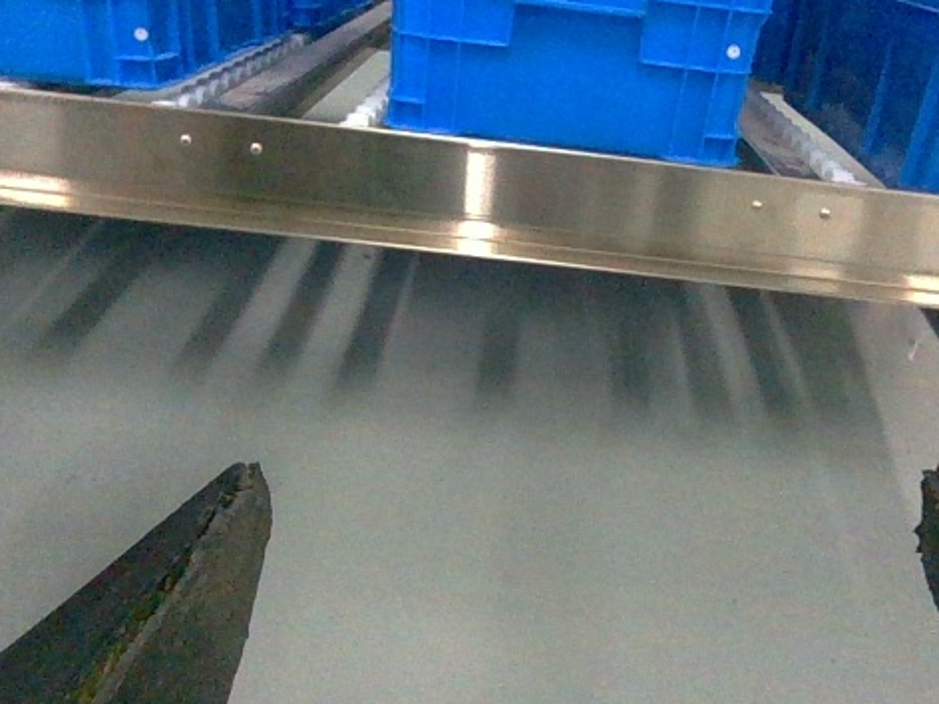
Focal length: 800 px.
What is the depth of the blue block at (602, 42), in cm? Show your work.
Actual span ~ 29.5 cm
Edge pixels: (394, 17), (751, 60)
Span in pixels = sqrt((751 - 394)**2 + (60 - 17)**2) = 360 px
Distance = focal length * actual span / span in pixels = 800 * 29.5 / 360 = 65.6 cm
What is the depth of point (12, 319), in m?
0.979
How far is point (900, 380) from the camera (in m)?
1.048
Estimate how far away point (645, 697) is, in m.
0.667
